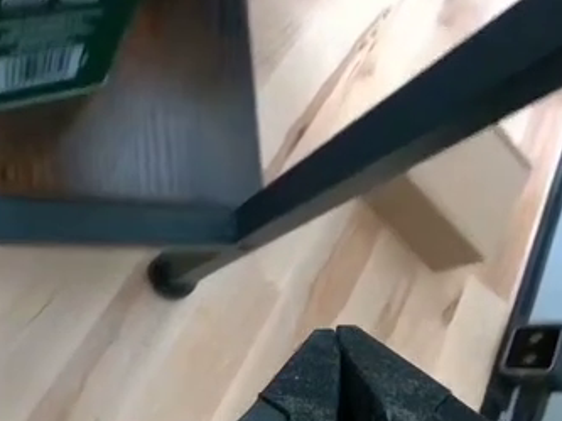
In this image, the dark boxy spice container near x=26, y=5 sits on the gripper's left.
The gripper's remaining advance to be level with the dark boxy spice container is 0.072 metres.
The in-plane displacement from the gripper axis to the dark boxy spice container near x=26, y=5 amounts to 0.082 metres left and 0.069 metres up.
